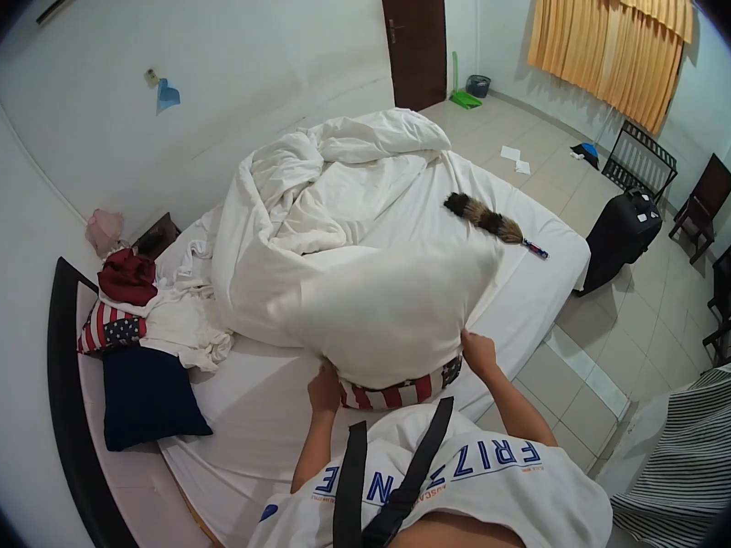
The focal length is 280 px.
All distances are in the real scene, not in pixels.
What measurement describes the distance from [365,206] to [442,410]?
2.693 feet

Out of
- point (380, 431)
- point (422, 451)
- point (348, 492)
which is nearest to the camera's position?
point (348, 492)

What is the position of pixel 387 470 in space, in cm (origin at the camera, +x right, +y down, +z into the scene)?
(2.5, 22.0, 25.7)

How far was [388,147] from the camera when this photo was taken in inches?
44.83

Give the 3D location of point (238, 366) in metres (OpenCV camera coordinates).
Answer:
(-0.439, 0.318, 0.862)

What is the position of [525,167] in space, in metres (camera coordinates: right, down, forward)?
(1.355, -0.905, 1.981)

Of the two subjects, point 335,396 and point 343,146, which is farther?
point 343,146

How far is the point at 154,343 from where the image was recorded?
0.820 meters

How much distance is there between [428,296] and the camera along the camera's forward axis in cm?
45.6

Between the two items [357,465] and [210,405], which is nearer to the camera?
[357,465]

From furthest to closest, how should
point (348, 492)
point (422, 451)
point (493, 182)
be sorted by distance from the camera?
point (493, 182) > point (422, 451) > point (348, 492)

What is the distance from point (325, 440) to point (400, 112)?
1.294 m

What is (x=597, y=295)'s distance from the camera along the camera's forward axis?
140.0 cm

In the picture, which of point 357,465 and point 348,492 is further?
point 357,465

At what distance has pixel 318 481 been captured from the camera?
249 millimetres

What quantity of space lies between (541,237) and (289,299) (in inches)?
38.46

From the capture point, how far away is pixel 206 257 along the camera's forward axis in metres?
1.148

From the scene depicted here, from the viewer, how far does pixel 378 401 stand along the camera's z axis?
67.3 cm

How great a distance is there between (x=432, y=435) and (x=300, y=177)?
1.046 metres

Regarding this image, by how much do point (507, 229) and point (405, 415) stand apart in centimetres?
83.1

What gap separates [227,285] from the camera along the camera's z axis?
89.3 cm

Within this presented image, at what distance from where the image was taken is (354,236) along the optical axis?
103.1cm

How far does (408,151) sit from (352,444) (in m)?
1.171
